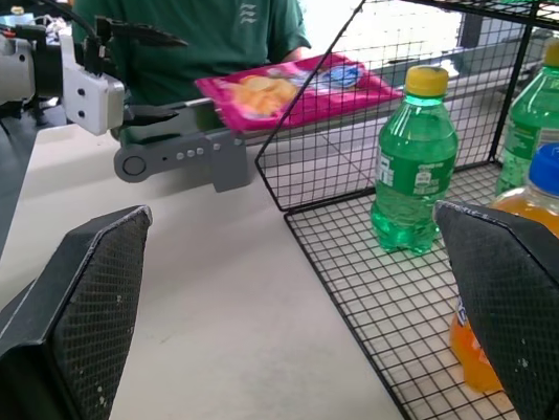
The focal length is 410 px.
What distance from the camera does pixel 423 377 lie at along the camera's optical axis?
0.277 metres

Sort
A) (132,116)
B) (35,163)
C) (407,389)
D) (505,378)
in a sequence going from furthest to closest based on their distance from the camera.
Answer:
(35,163) > (132,116) > (407,389) > (505,378)

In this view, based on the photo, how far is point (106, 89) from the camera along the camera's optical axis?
33.3cm

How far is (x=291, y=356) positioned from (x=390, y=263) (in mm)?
125

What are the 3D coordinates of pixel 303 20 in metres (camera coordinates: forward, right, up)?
(0.919, 0.053, 0.429)

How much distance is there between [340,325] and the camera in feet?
1.040

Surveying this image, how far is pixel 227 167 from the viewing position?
1.531 feet

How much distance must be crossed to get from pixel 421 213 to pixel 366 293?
8.0cm

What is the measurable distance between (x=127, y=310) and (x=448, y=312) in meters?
0.290

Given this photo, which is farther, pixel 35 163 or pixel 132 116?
pixel 35 163

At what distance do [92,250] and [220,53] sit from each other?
84.9 cm

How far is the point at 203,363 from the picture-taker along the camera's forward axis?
0.297 meters

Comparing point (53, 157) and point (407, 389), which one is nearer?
point (407, 389)

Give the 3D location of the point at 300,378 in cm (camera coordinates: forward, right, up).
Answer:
(28.3, 1.4, -11.4)

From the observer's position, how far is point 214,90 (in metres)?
0.507

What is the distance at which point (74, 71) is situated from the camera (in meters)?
0.333

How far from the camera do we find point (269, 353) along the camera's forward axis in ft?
0.986

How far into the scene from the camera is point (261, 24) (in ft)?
2.869

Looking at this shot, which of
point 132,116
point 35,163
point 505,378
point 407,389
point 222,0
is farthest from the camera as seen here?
point 222,0

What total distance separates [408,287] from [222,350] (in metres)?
0.157

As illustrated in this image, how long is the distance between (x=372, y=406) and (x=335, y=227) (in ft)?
0.583

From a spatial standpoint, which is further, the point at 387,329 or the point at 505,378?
the point at 387,329

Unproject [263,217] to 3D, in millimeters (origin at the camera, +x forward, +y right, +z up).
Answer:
(432, -17, -8)
